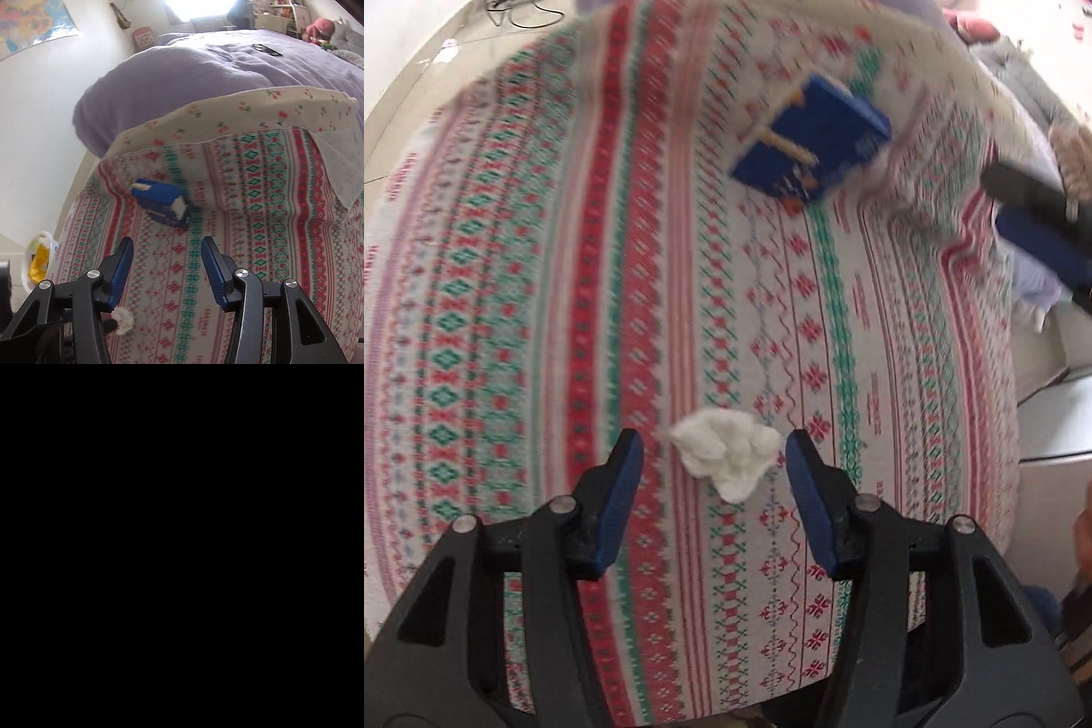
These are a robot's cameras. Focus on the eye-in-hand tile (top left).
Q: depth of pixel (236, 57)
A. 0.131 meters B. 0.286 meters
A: B
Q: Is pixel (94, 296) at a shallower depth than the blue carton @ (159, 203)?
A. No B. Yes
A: B
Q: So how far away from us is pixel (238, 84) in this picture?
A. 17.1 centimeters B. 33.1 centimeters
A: A
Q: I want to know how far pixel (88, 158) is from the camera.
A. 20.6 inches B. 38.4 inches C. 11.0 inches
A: B
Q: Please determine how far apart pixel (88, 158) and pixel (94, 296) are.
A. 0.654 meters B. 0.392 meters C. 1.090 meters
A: C
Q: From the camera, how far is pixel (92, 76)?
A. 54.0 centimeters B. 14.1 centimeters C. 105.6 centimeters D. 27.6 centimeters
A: C
